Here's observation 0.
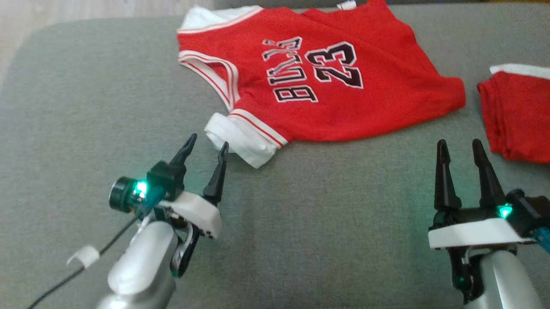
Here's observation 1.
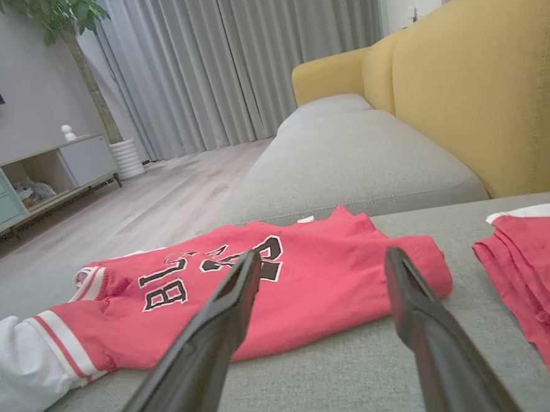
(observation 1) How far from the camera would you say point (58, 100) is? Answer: 9.9 ft
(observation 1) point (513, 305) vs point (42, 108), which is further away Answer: point (42, 108)
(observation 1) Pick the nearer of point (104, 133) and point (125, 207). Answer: point (125, 207)
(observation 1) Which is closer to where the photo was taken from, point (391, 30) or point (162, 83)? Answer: point (391, 30)
